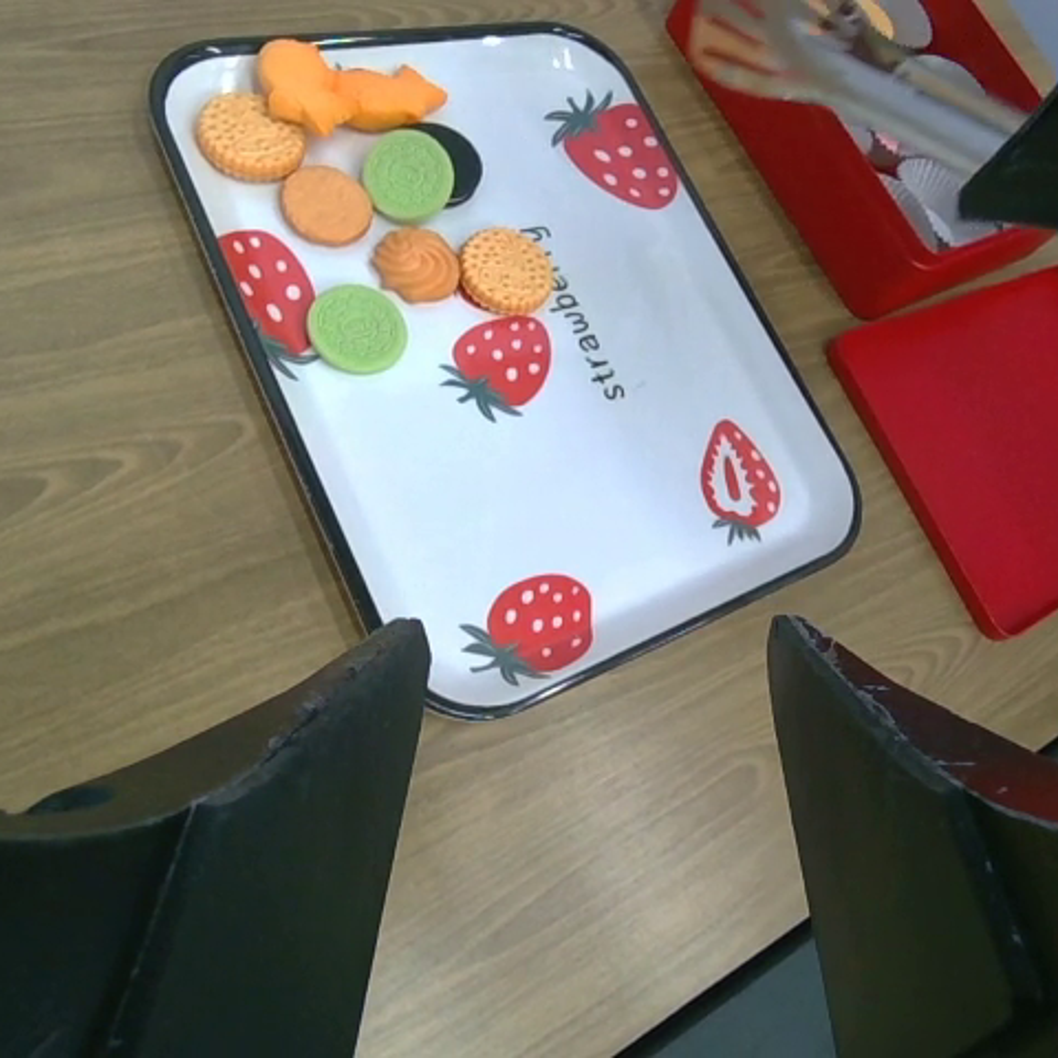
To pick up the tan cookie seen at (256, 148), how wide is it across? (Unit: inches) 1.9
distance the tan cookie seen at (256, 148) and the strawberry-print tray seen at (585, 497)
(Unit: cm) 22.4
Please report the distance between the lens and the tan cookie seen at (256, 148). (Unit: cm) 40.0
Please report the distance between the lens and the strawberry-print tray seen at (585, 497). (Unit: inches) 16.3
